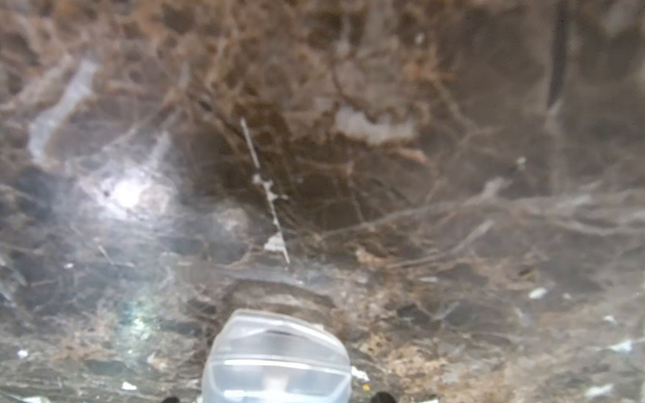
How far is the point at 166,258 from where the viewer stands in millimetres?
73

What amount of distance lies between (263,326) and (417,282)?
0.043m

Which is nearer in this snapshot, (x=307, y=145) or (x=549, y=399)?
(x=307, y=145)

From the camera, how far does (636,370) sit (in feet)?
0.404

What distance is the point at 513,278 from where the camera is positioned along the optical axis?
0.091 meters

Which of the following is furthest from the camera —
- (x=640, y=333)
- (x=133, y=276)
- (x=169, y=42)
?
(x=640, y=333)

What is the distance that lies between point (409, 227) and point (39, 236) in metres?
0.086

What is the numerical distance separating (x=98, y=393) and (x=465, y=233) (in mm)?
127

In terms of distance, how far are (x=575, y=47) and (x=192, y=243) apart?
0.264 ft

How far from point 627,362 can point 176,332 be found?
0.150 m

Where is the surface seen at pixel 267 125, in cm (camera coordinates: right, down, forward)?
(-1.1, -1.3, 6.1)

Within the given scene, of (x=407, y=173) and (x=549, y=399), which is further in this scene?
(x=549, y=399)

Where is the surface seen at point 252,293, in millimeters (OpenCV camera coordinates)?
(-19, 23, 82)

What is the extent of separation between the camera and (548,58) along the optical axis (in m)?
0.063

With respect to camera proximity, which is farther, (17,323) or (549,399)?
(549,399)

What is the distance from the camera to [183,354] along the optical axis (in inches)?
3.61

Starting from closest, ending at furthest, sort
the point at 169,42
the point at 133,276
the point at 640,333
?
the point at 169,42 → the point at 133,276 → the point at 640,333

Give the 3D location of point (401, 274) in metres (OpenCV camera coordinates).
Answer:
(0.020, 0.018, 0.085)

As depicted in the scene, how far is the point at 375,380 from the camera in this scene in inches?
4.35

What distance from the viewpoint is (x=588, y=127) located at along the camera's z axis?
0.071 m

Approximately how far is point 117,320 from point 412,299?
0.084m

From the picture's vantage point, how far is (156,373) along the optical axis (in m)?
0.095

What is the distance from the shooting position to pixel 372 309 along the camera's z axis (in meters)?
0.091
